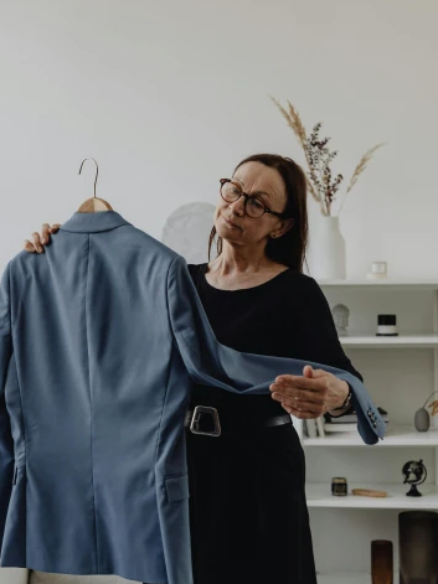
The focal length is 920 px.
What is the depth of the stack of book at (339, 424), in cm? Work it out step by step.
Endpoints: (303, 430), (388, 416)
Actual size ≈ 33.1 cm
Size in the image = √((388 - 303)² + (430 - 416)²) = 86 px
Depth = focal length × actual size / size in the image = 920 × 33.1 / 86 = 354.1 cm
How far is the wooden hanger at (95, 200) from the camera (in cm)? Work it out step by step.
Endpoints: (93, 158), (92, 213)
Actual size ≈ 11.4 cm
Size in the image = √((93 - 92)² + (213 - 158)²) = 55 px
Depth = focal length × actual size / size in the image = 920 × 11.4 / 55 = 190.7 cm
